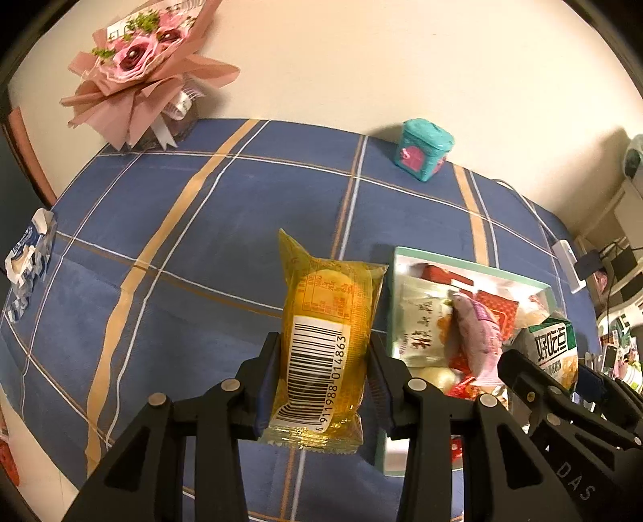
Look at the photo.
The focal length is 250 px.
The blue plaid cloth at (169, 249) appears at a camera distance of 26.0 centimeters.
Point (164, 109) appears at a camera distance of 27.7 centimeters.
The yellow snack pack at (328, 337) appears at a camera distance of 9.4 centimeters.
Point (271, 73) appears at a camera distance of 34.7 centimeters.
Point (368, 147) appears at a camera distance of 40.3 centimeters.
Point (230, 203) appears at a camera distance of 30.3 centimeters.
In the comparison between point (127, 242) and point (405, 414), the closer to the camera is point (405, 414).
